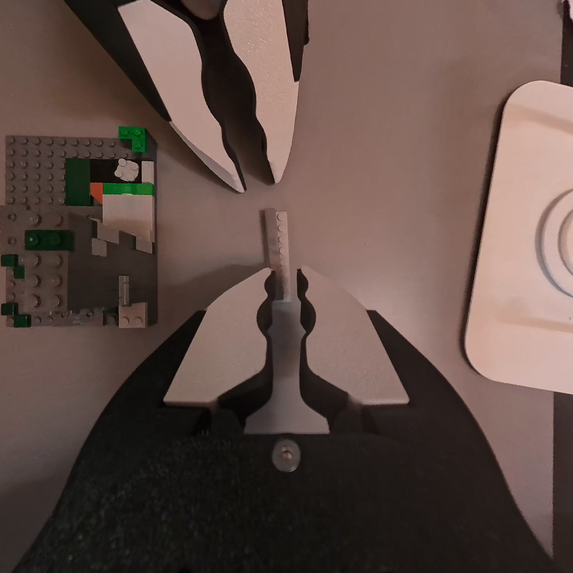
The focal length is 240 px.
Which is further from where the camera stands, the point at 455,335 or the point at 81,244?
the point at 455,335

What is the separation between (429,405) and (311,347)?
0.035m

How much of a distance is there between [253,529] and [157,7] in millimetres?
173

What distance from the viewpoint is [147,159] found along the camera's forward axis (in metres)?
0.164

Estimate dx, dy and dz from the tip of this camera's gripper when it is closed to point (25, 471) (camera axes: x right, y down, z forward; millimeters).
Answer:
(-178, 134, 19)

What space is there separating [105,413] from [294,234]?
143 millimetres

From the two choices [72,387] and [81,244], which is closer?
[81,244]

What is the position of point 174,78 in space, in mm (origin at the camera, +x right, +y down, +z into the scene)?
(-54, -99, 115)

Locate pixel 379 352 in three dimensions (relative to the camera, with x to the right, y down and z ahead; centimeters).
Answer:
(3.0, 2.1, 7.7)

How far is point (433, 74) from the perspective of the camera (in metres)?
0.180

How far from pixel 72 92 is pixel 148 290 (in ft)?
0.489

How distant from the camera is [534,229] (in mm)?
180

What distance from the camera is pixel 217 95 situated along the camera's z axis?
172 millimetres

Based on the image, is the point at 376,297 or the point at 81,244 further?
the point at 376,297

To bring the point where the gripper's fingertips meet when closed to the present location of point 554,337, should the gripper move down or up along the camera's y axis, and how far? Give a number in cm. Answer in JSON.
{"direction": "down", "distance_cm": 4.7}

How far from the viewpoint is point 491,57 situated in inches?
7.19

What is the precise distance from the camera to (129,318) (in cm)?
15.2

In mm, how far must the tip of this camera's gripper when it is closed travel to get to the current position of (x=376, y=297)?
76

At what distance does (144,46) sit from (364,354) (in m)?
0.157

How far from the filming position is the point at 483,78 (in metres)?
0.182

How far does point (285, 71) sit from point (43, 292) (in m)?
0.147

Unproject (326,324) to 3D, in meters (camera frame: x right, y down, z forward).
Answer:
(0.015, 0.014, 0.089)

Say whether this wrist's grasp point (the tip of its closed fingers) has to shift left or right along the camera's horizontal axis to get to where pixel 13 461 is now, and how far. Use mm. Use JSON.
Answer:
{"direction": "left", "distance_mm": 185}

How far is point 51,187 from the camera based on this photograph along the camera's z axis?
0.162 metres

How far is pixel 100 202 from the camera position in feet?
0.531
